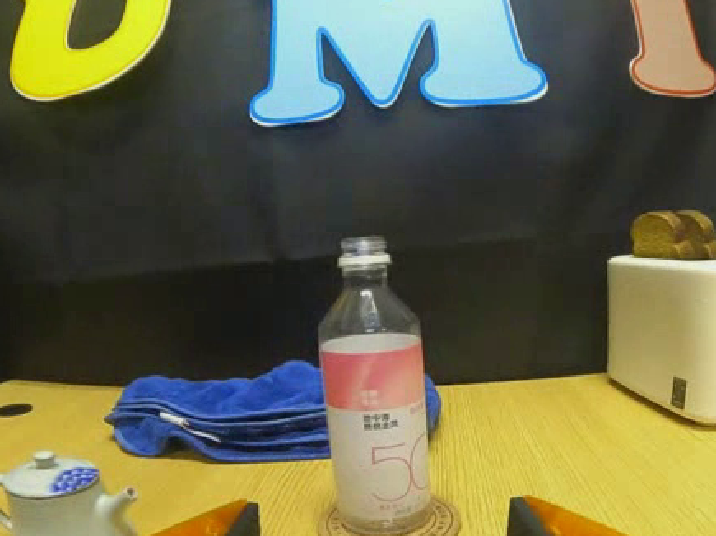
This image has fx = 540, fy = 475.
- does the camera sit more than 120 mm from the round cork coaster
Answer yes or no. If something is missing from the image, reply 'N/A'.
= yes
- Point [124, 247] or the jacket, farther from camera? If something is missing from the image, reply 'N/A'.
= N/A
